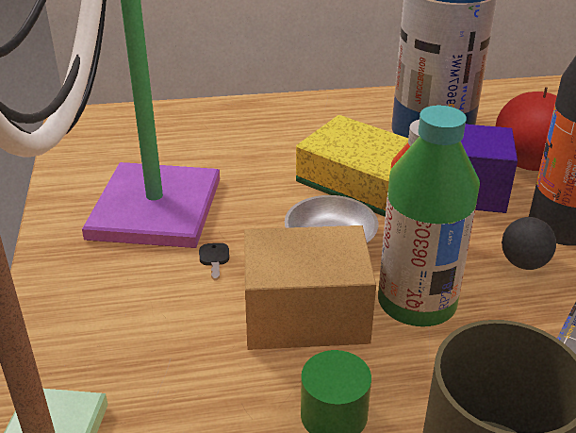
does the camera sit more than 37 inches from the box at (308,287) No.
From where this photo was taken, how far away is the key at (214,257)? ~24.0 inches.
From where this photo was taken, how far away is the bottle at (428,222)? ~19.4 inches.
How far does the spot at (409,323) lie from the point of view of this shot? ~21.7 inches.
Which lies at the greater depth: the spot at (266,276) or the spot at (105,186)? The spot at (105,186).
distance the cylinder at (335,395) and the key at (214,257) ~7.7 inches.
